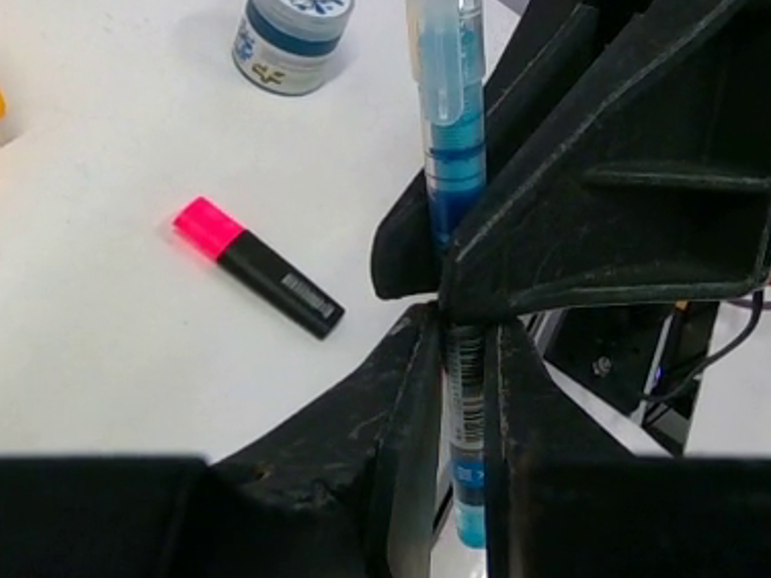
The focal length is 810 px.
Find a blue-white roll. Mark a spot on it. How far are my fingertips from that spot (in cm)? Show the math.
Where the fingertips would meet: at (463, 331), depth ≈ 14.9 cm
Blue-white roll: at (302, 3), depth ≈ 50.5 cm
Forward = object depth − fingertip depth = 50.5 − 14.9 = 35.6 cm
Right of the fingertips ≈ -11.6 cm
Down from the fingertips ≈ -16.6 cm
Total distance = √(forward² + right² + down²) = √(35.6² + (-11.6)² + (-16.6)²) = 41.0 cm
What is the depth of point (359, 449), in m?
0.083
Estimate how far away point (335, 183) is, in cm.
52.5
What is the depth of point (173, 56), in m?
0.523
